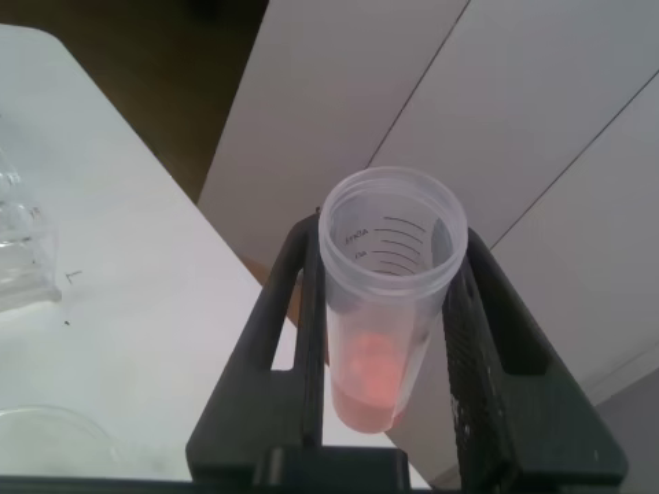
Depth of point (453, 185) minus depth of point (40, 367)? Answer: 75.4 cm.
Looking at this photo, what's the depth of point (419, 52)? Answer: 101.8 cm.
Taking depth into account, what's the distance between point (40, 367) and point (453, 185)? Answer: 93.3 cm.
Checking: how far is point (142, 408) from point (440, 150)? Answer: 91.3 cm.
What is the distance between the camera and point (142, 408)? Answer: 32.0 cm.
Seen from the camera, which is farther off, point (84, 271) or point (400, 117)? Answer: Point (400, 117).
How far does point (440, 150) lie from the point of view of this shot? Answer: 106.5 cm.
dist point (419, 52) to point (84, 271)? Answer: 89.3 cm.
